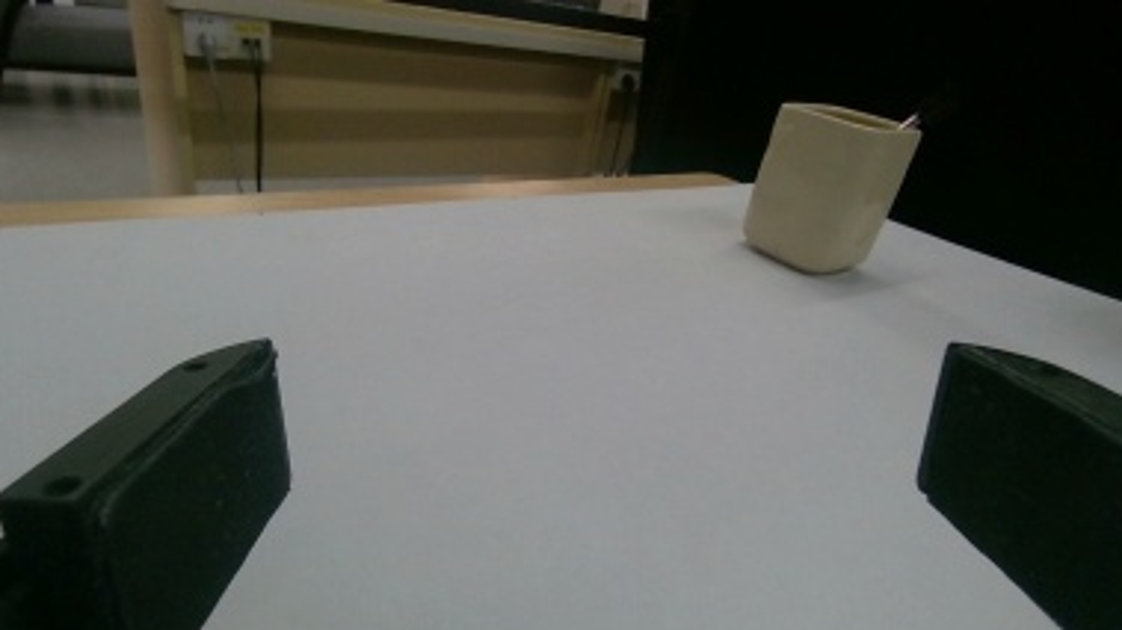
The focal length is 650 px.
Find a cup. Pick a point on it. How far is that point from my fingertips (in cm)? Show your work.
Where the fingertips would meet: pixel (590, 397), depth ≈ 11.4 cm
Cup: pixel (839, 155), depth ≈ 43.6 cm
Forward = object depth - fingertip depth = 43.6 - 11.4 = 32.2 cm
Right of the fingertips ≈ 19.7 cm
Down from the fingertips ≈ -14.4 cm
Distance = √(forward² + right² + down²) = √(32.2² + 19.7² + (-14.4)²) = 40.4 cm
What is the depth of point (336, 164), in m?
1.644
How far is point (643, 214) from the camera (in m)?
0.545
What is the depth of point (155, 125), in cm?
164.0
